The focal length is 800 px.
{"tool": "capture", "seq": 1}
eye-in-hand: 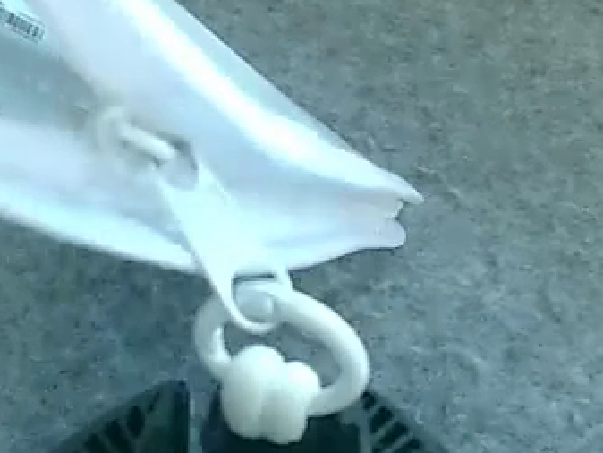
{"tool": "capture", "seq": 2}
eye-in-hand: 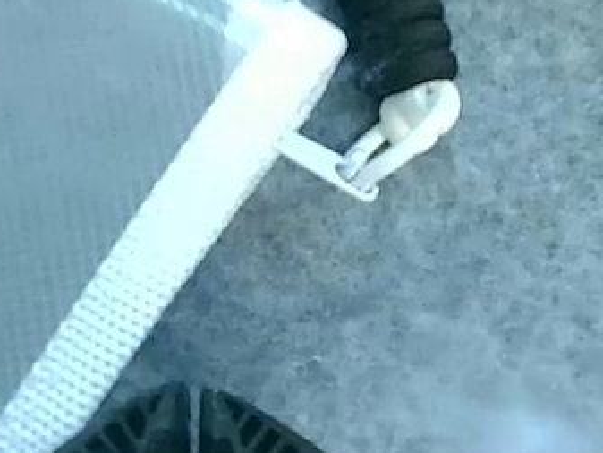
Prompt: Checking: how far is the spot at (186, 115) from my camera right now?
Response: 14.6 cm

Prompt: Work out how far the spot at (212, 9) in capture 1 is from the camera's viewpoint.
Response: 35.8 cm

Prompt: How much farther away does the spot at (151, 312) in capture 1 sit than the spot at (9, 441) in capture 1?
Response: 3.3 cm

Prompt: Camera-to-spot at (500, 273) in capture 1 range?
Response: 27.6 cm

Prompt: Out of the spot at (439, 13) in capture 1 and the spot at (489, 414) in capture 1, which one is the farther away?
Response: the spot at (439, 13) in capture 1

